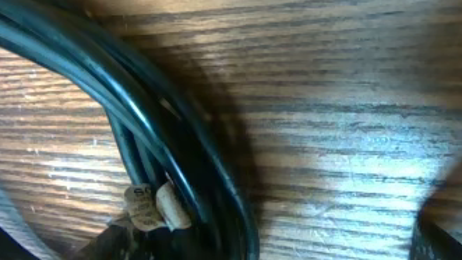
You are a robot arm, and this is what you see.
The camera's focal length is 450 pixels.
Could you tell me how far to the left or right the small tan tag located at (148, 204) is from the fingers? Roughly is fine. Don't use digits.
thirty-one millimetres left
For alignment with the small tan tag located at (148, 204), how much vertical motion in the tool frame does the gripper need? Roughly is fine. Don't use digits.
three millimetres up
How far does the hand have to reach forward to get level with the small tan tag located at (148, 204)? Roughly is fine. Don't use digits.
eight millimetres
